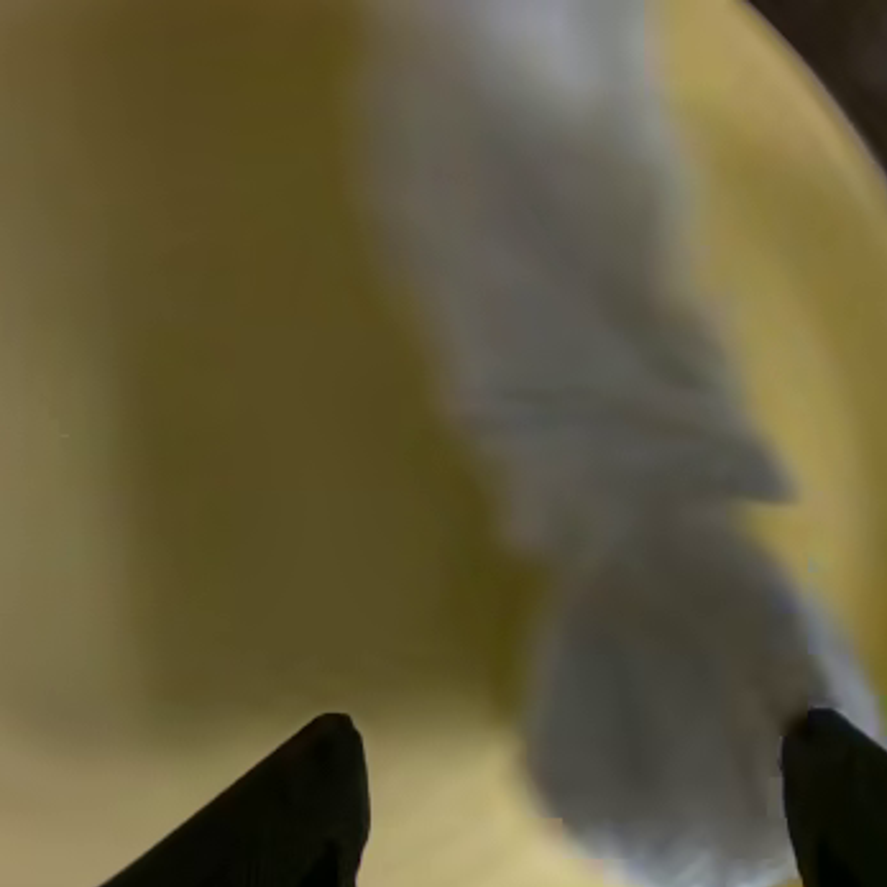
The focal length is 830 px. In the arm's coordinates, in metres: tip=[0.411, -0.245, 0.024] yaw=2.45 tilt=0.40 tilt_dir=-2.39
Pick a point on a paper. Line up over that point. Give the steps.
Paper: at (612, 512)
Going straight down, the gripper lands at: (553, 696)
Offset right in the picture ≈ 0.007 m
Offset up in the picture ≈ 0.026 m
Picture right, in the arm's axes = (cos(yaw), sin(yaw)) = (cos(2.45), sin(2.45)) = (-0.770, 0.638)
Picture up, in the arm's axes = (-sin(yaw), cos(yaw)) = (-0.638, -0.770)
Move = offset right · picture right + offset up · picture up = 0.007 · (-0.770, 0.638) + 0.026 · (-0.638, -0.770) = (-0.022, -0.016) m
Target = tip + move = (0.411, -0.245) + (-0.022, -0.016) = (0.389, -0.261) m
Length of the move = √((-0.022)² + (-0.016)²) = 0.027 m
Already lined up (within 0.02 m)? 0.027 ≥ 0.02, so no
